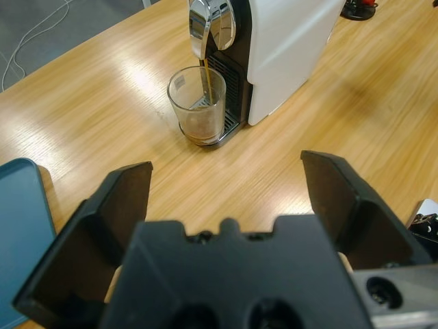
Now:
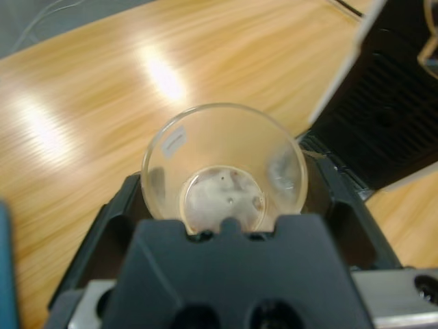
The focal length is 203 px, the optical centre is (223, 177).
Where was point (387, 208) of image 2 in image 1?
[256, 134]
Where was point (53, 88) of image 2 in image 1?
[49, 98]
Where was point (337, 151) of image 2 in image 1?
hidden
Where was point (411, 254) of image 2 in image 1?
[268, 156]
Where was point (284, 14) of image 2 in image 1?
hidden
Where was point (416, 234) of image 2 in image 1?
[272, 145]
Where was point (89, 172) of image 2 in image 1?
[79, 141]
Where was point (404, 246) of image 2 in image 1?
[264, 152]
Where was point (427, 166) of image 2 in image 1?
[242, 100]
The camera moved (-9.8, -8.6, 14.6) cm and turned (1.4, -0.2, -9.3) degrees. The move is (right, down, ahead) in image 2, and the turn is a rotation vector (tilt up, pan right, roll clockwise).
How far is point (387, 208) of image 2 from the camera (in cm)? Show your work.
Match in image 1: (256, 134)
Lens distortion: small
Corrected for the turn = (256, 134) rotated by (-1.4, 0.2, 9.3) degrees = (263, 145)
Parallax in x = 263 - 387 = -124 px
Pixels from centre = 263 - 223 = 40 px
Depth = (focal length * move right - pixels from centre * move ahead) / parallax = (203 * (-9.8) - 40 * 14.6) / (-124) = (-1989.4 - 584) / (-124) = -2573.4 / (-124) = 20.8 cm
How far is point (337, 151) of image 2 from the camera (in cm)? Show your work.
Match in image 1: hidden, so can't triangulate
Depth ~ 19.3 cm
